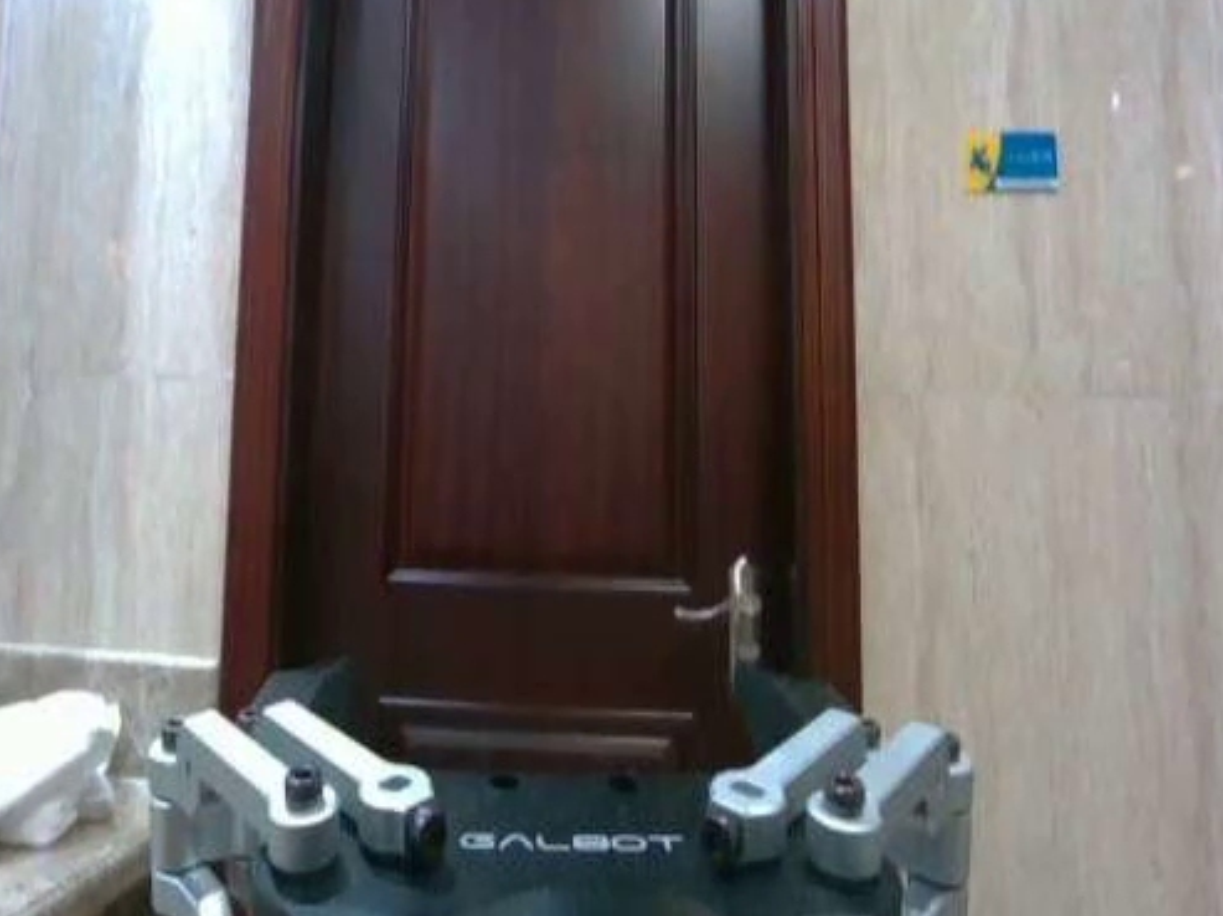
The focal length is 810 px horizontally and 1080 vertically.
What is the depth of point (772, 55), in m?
1.213
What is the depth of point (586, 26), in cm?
126.3
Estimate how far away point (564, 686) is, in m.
1.156
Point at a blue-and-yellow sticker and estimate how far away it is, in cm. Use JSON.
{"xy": [1008, 162], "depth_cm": 109.6}
